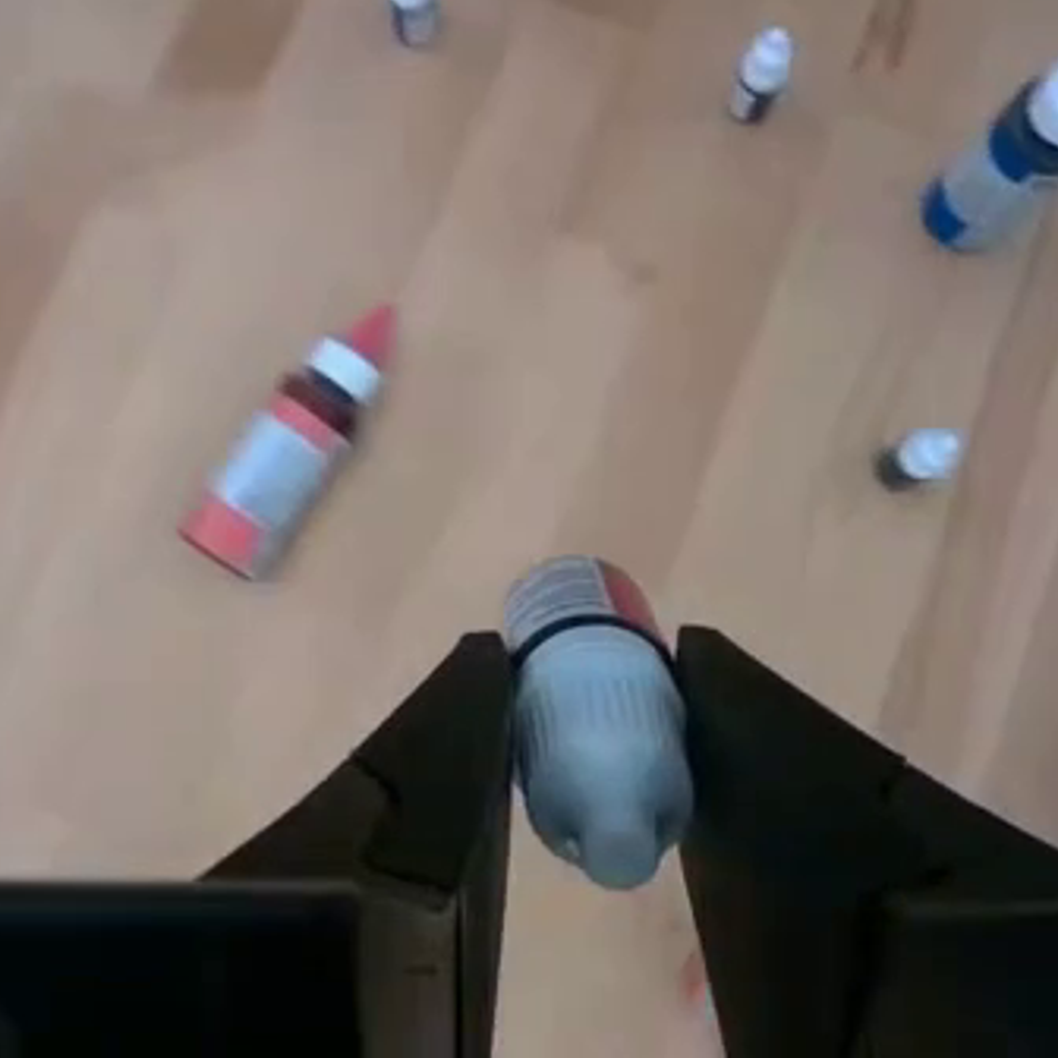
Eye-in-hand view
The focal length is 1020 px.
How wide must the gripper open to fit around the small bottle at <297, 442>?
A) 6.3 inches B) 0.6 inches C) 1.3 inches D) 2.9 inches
C)
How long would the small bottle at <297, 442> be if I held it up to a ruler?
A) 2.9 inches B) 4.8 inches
B)
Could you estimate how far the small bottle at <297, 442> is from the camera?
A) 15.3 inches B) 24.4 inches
A)
